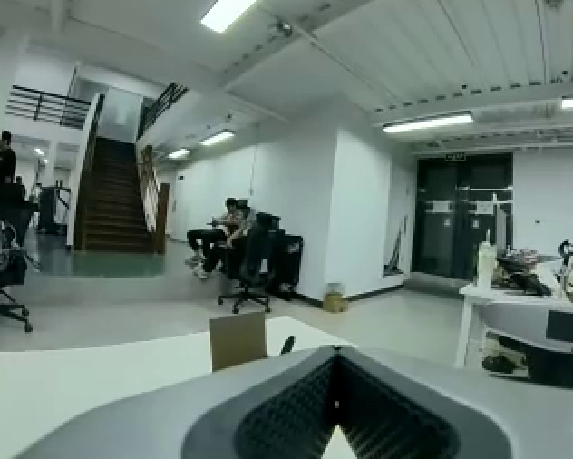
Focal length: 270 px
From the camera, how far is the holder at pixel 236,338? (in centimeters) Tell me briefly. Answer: I'd estimate 33 cm.
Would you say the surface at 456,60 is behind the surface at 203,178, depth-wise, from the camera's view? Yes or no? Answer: no
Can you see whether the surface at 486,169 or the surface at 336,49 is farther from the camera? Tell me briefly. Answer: The surface at 486,169.
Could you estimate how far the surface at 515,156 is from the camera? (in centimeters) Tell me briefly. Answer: It's roughly 357 cm from the lens.
